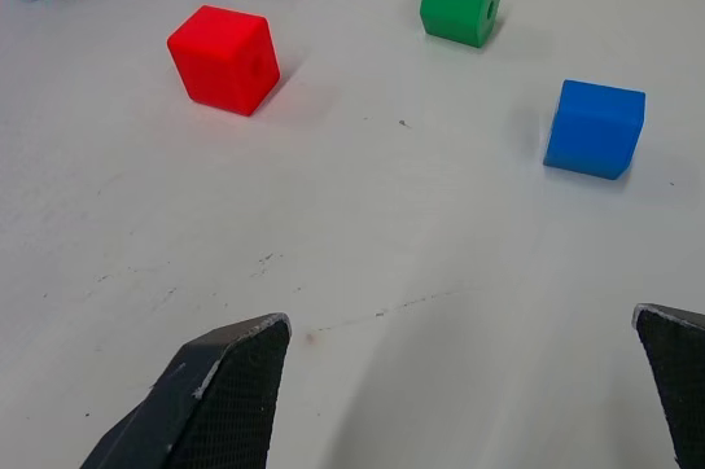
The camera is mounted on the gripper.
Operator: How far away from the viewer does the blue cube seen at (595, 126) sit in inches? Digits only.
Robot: 6.8
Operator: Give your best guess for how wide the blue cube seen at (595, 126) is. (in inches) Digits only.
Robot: 1.1
